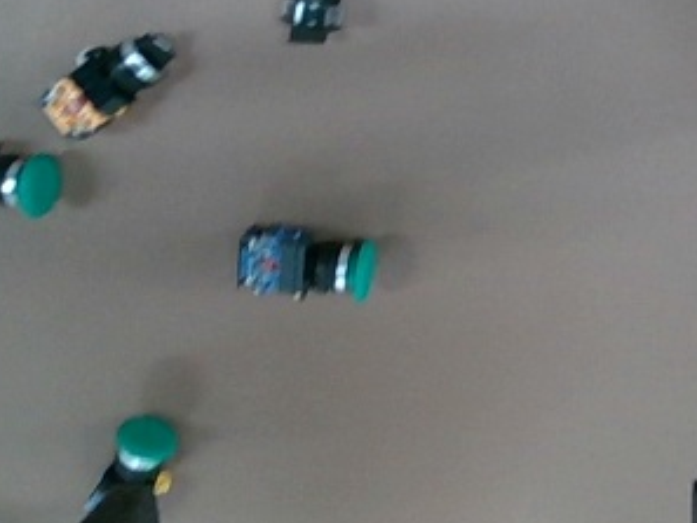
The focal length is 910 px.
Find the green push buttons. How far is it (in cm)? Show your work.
Position in the image: (306, 266)
Edges: (237, 257), (373, 265)
Size in the image = √((373 − 237)² + (265 − 257)²) = 136 px
True size ≈ 8.2 cm
Depth = focal length × true size / size in the image = 910 × 8.2 / 136 = 54.9 cm
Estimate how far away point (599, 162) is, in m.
0.553
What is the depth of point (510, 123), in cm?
54.7
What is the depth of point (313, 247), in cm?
55.5
